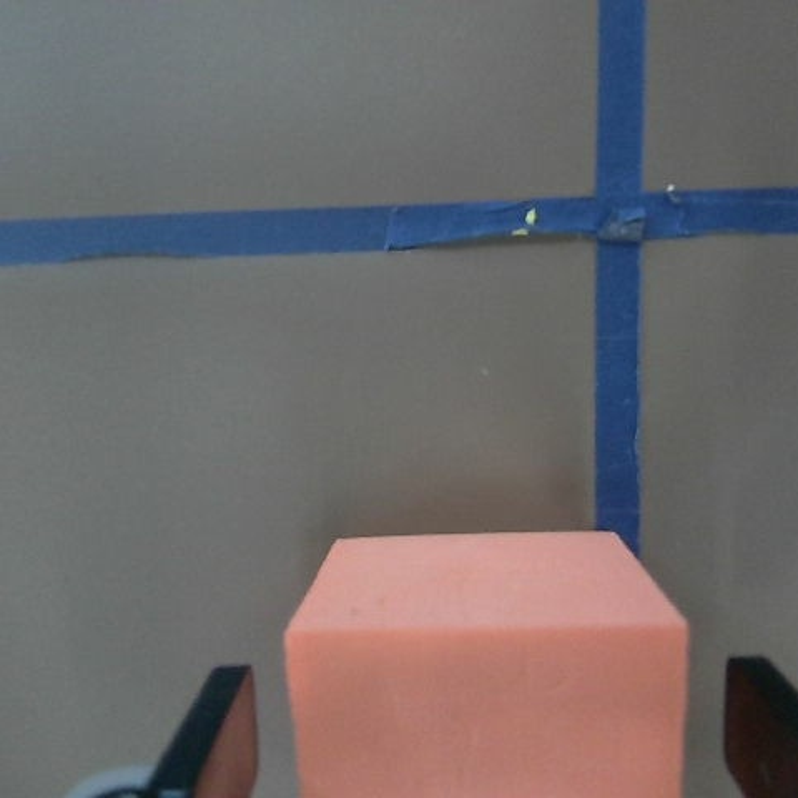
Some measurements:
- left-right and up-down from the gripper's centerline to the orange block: right: 0.0 centimeters, up: 2.4 centimeters
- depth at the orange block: 11.3 centimeters
